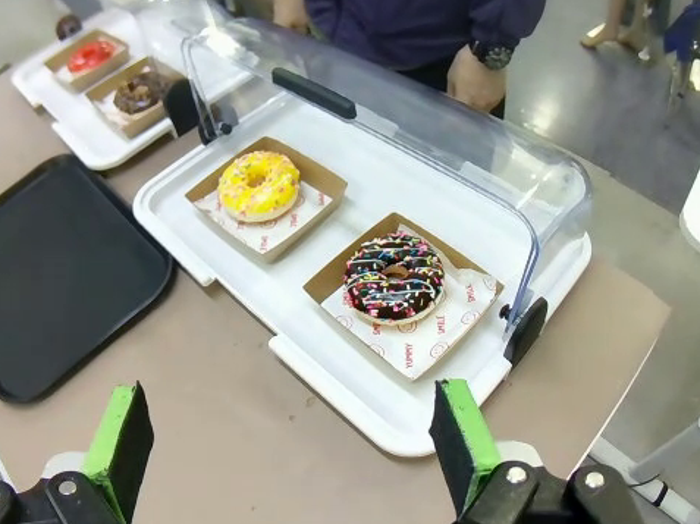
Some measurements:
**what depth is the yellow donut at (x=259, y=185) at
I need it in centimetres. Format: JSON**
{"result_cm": 59.1}

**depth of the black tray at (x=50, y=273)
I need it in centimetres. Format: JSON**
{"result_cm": 58.8}

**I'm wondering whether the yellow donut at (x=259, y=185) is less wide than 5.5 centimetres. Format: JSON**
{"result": false}

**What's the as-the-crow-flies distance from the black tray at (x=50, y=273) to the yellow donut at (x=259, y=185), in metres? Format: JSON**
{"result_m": 0.281}

